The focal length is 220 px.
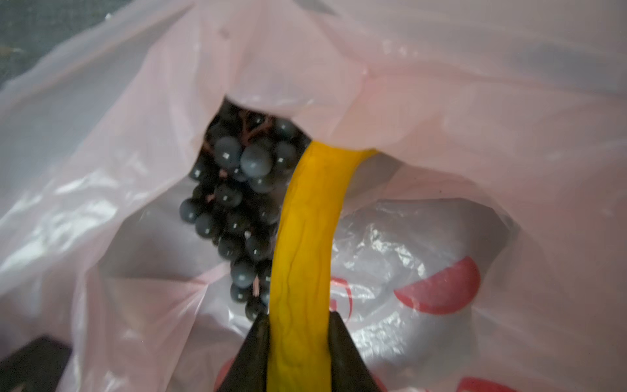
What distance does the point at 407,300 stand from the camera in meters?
0.173

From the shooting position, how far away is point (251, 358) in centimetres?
6.7

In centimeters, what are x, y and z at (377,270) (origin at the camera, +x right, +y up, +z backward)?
(6.2, -5.5, -17.4)

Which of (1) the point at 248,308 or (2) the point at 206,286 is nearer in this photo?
(1) the point at 248,308

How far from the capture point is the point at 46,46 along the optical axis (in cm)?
20.0

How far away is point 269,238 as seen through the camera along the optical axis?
5.92 inches

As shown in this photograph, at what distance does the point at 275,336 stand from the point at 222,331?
12.9 centimetres

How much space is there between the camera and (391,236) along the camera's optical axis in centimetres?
17.3

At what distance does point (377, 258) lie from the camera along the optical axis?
174 millimetres

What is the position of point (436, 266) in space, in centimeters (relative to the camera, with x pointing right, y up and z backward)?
(10.6, -5.1, -16.9)

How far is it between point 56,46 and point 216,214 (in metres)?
0.221

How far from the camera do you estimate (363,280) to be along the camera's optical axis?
0.576 feet

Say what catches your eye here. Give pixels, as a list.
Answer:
- yellow banana [305, 220]

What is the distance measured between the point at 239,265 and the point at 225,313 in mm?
62

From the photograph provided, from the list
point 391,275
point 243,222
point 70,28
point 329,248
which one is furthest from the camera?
point 70,28

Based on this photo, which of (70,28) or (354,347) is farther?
(70,28)

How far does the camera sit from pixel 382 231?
17.3 centimetres

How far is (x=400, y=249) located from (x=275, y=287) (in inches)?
4.94
